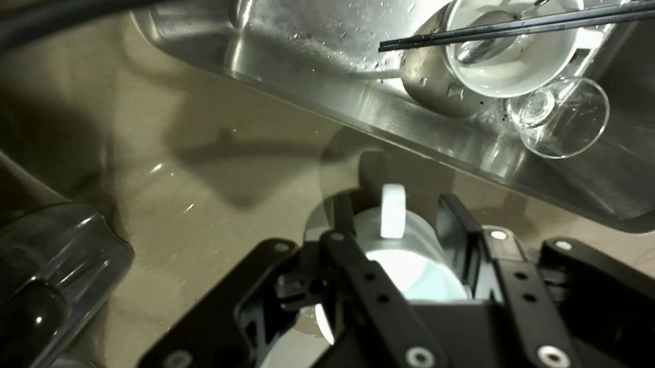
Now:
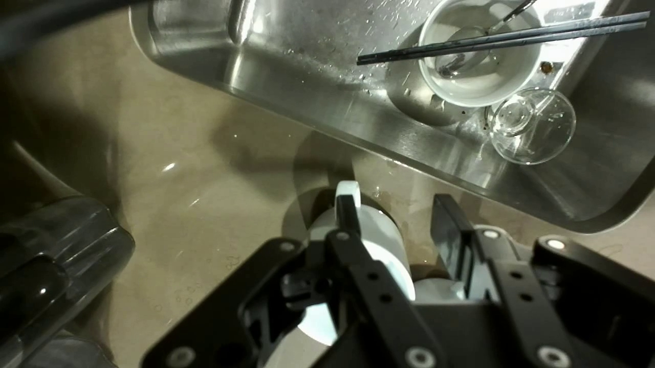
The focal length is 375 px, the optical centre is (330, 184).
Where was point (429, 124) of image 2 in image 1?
[446, 116]
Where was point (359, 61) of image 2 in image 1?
[381, 47]
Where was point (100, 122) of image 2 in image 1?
[92, 118]
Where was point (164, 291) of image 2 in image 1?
[167, 305]
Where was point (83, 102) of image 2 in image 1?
[71, 95]
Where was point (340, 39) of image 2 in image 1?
[352, 23]
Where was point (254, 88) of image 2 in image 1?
[259, 77]
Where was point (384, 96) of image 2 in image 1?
[398, 85]
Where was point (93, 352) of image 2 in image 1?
out of view
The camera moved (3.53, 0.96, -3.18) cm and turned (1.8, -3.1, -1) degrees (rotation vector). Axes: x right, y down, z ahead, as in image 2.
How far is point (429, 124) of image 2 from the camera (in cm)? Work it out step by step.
Match in image 1: (446, 116)
Lens distortion: small
With the camera's turn undone = (446, 116) rotated by (-1.8, 3.1, 1) degrees = (469, 129)
Shift in x = 469 - 429 = 40 px
Pixels from centre = 469 - 330 = 139 px
Depth = (focal length * move right - pixels from centre * move ahead) / shift = (375 * 3.53 - 139 * (-3.18)) / 40 = (1323.75 - (-442.02)) / 40 = 1765.77 / 40 = 44.1 cm
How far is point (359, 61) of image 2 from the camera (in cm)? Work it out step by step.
Match in image 1: (381, 47)
Lens distortion: small
With the camera's turn undone = (381, 47) rotated by (-1.8, 3.1, 1) degrees = (403, 60)
Shift in x = 403 - 359 = 44 px
Pixels from centre = 403 - 330 = 73 px
Depth = (focal length * move right - pixels from centre * move ahead) / shift = (375 * 3.53 - 73 * (-3.18)) / 44 = (1323.75 - (-232.14)) / 44 = 1555.89 / 44 = 35.4 cm
